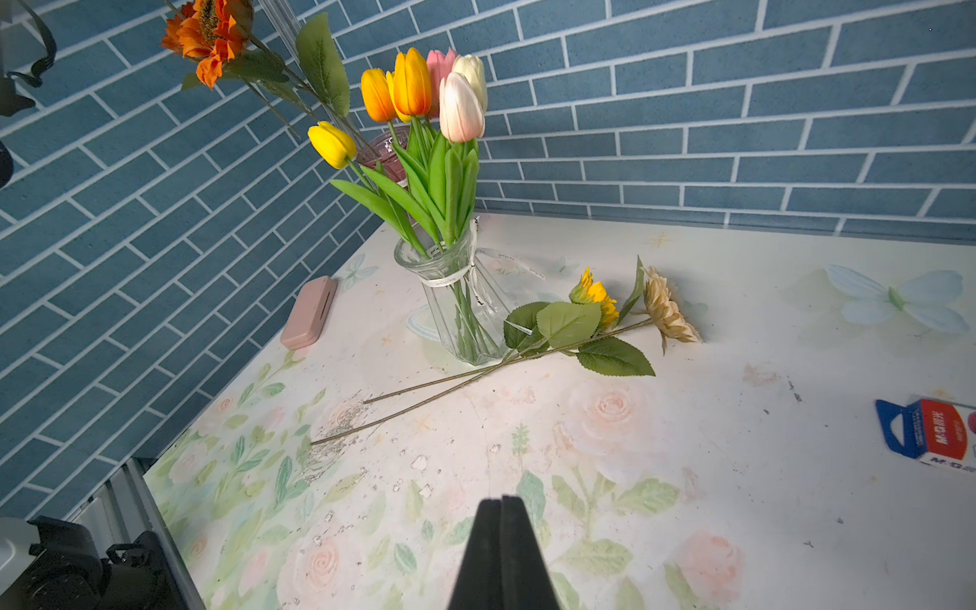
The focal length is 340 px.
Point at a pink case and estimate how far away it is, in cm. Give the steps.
Location: (306, 321)
Opposite edges: (294, 349), (326, 276)
Apparent size = √((326 - 294)² + (349 - 276)²) = 80 px
Real size ≈ 15.7 cm
Distance = focal length × real size / apparent size = 340 × 15.7 / 80 = 66.7 cm
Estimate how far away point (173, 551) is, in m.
0.47
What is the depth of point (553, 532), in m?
0.34
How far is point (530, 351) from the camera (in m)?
0.47
